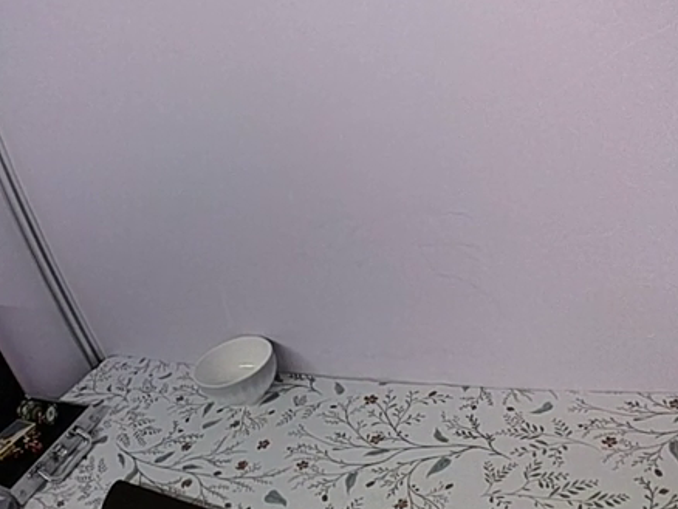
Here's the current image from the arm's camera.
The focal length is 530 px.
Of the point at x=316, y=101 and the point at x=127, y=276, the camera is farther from the point at x=127, y=276.
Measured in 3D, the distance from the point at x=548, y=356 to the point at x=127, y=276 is 0.652 m.
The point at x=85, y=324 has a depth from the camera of 0.974 m.
